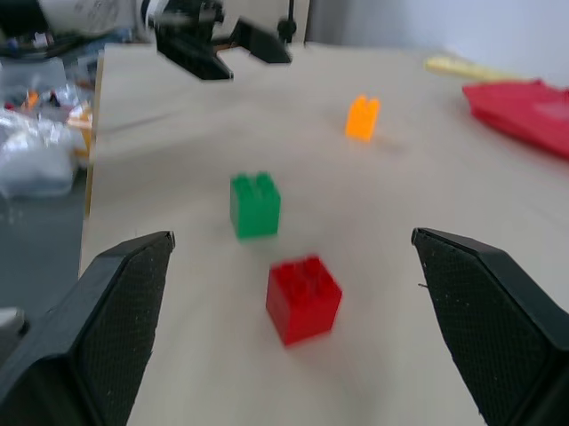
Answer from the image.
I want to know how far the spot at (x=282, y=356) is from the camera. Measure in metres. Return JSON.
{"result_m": 0.194}
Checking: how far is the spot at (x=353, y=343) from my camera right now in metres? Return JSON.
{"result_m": 0.204}
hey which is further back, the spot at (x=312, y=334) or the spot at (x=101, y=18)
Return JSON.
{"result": "spot at (x=101, y=18)"}
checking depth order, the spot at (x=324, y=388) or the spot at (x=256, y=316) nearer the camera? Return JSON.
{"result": "spot at (x=324, y=388)"}
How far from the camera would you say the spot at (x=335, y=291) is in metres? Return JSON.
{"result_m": 0.187}
